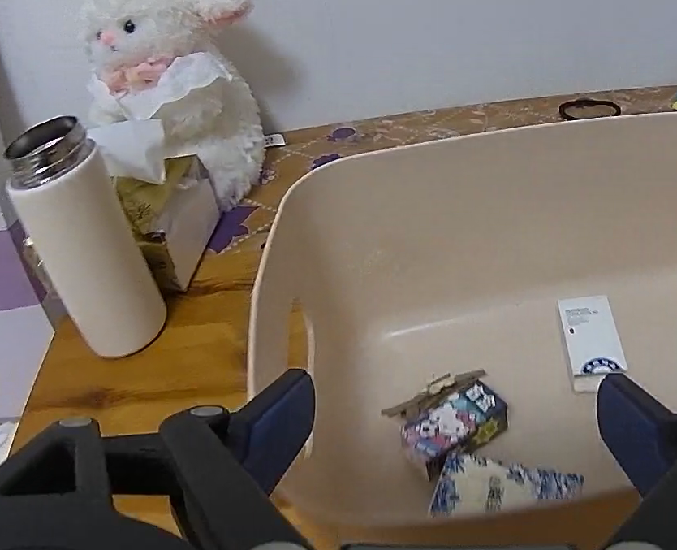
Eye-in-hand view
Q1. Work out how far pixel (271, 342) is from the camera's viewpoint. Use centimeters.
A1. 23.3 cm.

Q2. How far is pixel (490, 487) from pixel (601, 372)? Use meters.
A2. 0.104 m.

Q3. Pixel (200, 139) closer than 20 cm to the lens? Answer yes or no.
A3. No.

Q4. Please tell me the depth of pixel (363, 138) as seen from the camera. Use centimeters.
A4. 58.0 cm.

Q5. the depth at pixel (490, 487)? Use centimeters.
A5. 23.1 cm.

